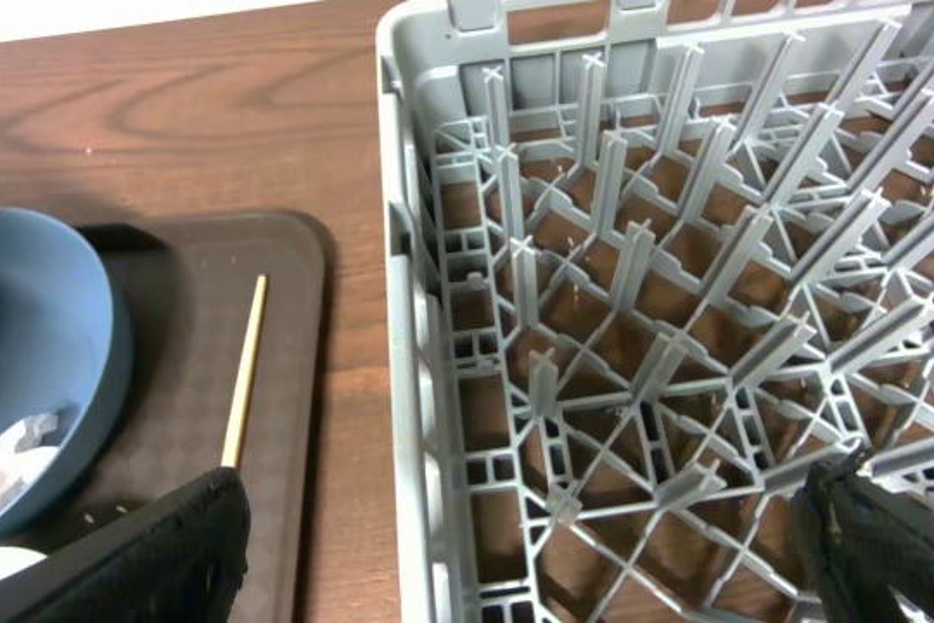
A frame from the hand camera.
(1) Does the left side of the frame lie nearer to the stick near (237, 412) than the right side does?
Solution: Yes.
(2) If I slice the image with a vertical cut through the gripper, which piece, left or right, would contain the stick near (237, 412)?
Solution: Left.
